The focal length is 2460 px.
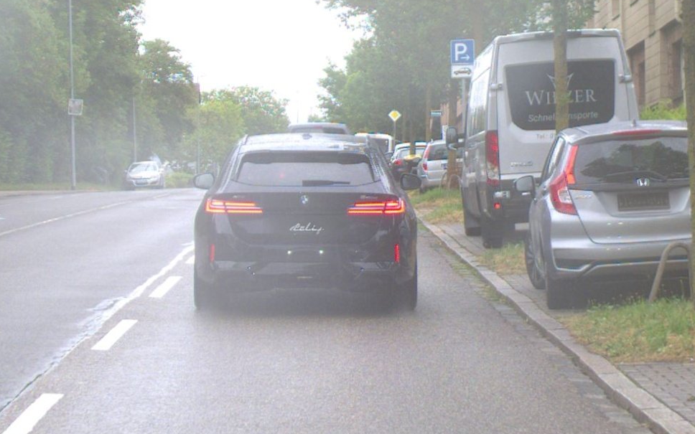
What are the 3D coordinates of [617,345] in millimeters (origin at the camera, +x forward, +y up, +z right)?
(16886, -875, 1844)

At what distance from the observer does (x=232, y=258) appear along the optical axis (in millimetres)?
19786

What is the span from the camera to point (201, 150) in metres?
19.6

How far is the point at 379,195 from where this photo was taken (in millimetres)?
19819

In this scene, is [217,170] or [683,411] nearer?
[683,411]

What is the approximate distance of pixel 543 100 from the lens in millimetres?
29991

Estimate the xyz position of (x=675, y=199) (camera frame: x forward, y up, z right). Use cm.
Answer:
(2008, 15, 267)

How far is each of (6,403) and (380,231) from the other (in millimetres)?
6714

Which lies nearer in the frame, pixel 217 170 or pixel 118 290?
pixel 217 170

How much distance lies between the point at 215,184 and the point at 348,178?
9.91 feet

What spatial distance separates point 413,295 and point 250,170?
5.42 feet

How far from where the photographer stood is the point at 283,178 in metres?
19.8

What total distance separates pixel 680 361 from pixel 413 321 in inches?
171

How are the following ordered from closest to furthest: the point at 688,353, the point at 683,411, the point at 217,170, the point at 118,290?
the point at 683,411 < the point at 688,353 < the point at 217,170 < the point at 118,290

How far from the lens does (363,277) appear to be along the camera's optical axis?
19.7 meters

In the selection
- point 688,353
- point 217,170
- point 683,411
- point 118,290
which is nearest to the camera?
point 683,411

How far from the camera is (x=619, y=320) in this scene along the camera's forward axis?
60.7 feet

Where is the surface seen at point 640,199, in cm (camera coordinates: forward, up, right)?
(2007, 14, 239)

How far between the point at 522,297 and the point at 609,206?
2.59 m

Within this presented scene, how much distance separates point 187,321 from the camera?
64.4ft

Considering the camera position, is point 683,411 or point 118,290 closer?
point 683,411

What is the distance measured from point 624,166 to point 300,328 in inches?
123

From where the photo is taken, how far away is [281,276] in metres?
19.7
